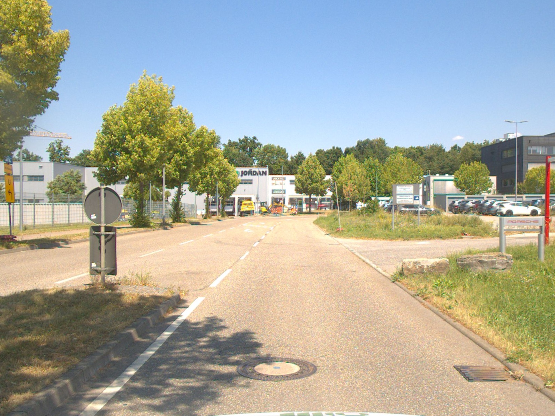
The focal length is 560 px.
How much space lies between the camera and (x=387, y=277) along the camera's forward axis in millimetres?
12682

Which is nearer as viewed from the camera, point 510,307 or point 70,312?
point 70,312

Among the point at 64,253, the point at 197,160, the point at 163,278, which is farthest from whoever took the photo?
the point at 197,160

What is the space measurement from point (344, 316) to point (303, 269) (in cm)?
625

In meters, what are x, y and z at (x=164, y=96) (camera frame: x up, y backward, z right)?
(6.38, -33.98, -6.79)

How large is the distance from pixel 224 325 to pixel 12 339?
2.50m

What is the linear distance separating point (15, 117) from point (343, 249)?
40.5 feet

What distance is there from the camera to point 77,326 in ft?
20.6

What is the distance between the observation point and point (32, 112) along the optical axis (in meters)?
17.6

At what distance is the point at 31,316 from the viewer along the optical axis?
684 centimetres

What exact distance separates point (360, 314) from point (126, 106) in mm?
27742

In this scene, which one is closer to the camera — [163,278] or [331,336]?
[331,336]

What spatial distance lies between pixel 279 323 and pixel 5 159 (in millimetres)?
14615

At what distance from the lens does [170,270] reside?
44.4ft

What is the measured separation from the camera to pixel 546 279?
995 centimetres

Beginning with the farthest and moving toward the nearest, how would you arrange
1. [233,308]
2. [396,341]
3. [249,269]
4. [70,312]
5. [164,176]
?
[164,176], [249,269], [233,308], [70,312], [396,341]

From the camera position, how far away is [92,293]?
27.6 feet

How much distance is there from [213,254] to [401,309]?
33.9 ft

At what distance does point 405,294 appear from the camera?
10.1 meters

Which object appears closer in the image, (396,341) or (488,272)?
(396,341)

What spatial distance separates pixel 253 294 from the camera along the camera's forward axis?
1003cm

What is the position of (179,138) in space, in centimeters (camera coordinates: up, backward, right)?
(437, -3732, -648)

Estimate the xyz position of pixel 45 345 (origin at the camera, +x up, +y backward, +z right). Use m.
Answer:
(-1.27, -5.51, -2.25)
